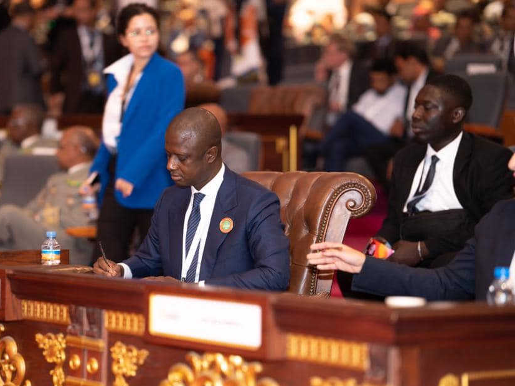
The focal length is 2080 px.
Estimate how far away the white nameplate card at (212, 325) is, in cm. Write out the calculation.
Edge pixels: (148, 314), (262, 328)
Actual size ~ 27.9 cm
Size in pixels = sqrt((262 - 148)**2 + (328 - 314)**2) = 115 px
Distance = focal length * actual size / size in pixels = 2080 * 27.9 / 115 = 504.6 cm
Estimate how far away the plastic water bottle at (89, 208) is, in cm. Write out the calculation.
Edge pixels: (88, 194), (92, 222)
Actual size ~ 15.6 cm
Size in pixels = sqrt((92 - 88)**2 + (222 - 194)**2) = 28 px
Distance = focal length * actual size / size in pixels = 2080 * 15.6 / 28 = 1158.9 cm
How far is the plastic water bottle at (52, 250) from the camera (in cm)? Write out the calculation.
Edge pixels: (50, 230), (50, 265)
Actual size ~ 12.3 cm
Size in pixels = 265 - 230 = 35 px
Distance = focal length * actual size / size in pixels = 2080 * 12.3 / 35 = 731.0 cm
